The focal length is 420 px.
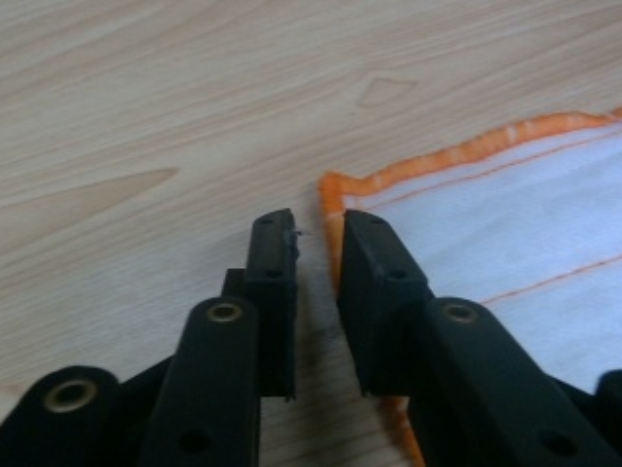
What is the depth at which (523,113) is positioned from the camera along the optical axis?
0.450 ft

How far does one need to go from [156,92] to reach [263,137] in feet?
0.150

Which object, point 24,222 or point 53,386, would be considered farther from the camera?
point 24,222

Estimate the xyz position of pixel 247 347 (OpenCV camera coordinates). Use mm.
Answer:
(-10, 17, 62)

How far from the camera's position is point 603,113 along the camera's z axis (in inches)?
5.36

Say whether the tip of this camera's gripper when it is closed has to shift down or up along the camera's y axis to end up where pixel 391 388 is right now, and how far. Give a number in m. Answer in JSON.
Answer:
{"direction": "down", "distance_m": 0.021}

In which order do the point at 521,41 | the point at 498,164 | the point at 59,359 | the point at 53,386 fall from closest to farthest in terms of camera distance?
the point at 53,386
the point at 59,359
the point at 498,164
the point at 521,41

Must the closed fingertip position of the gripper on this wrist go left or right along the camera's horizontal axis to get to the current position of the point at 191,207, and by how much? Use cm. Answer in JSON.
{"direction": "left", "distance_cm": 3.7}

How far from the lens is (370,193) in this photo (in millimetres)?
126

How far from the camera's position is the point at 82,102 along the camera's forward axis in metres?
0.147

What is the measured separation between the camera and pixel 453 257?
11.7 centimetres

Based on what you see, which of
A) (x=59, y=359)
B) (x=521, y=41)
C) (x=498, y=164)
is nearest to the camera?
(x=59, y=359)

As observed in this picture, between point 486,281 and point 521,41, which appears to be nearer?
point 486,281

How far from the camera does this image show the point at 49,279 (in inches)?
4.62

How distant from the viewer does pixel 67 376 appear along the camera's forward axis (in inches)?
2.33

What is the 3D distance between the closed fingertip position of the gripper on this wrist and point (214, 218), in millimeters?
33

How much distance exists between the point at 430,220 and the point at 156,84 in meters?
0.107

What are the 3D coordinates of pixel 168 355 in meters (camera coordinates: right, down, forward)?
(-0.037, 0.032, 0.107)

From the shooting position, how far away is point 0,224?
4.96 inches

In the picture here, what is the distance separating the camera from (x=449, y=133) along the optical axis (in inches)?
5.31

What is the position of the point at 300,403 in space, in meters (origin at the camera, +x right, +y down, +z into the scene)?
(-0.003, 0.041, 0.102)

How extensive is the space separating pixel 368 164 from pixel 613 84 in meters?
0.083

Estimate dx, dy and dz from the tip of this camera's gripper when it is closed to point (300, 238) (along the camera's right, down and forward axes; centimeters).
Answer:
(-0.4, -0.6, 0.4)

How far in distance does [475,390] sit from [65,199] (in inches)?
5.03

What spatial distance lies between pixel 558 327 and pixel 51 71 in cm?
18.9

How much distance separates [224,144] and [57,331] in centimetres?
7.4
